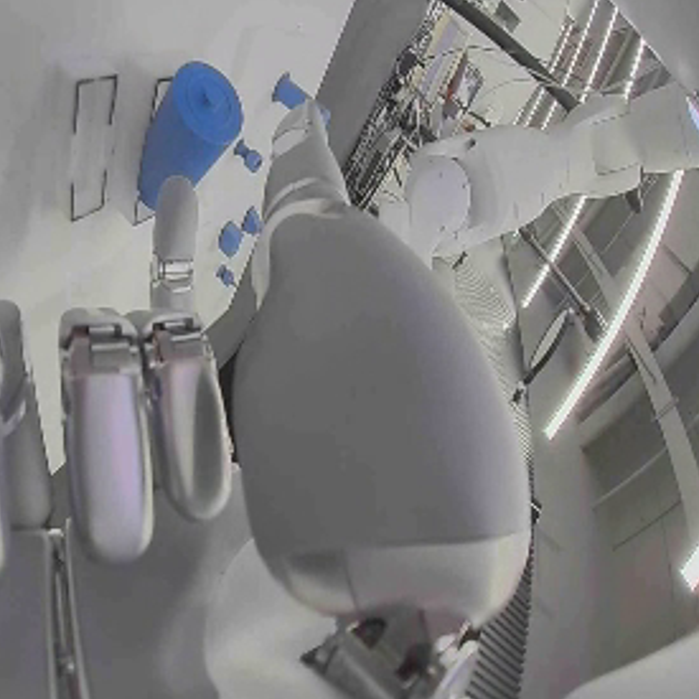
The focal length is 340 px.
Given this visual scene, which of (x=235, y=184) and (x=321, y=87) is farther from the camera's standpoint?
(x=321, y=87)

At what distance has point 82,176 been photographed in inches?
3.93

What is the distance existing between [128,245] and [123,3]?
0.122 meters

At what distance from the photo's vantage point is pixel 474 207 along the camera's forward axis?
39.5 centimetres

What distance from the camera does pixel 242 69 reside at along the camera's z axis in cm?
17.0

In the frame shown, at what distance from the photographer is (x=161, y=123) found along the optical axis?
109 mm

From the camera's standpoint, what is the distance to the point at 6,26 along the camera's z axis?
0.044m

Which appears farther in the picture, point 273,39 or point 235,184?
point 235,184

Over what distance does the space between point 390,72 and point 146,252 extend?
0.557m

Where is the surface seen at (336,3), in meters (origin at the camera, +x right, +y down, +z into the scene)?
(0.005, -0.230, 0.231)

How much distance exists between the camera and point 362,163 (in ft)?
2.353

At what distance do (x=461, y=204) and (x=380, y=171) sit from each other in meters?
0.488

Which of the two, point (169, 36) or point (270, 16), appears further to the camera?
point (270, 16)

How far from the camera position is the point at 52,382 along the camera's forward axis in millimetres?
170

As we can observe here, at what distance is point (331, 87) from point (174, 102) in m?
0.288

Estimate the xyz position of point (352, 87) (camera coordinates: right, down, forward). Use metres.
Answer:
(0.018, -0.276, 0.408)

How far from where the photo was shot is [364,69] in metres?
0.412
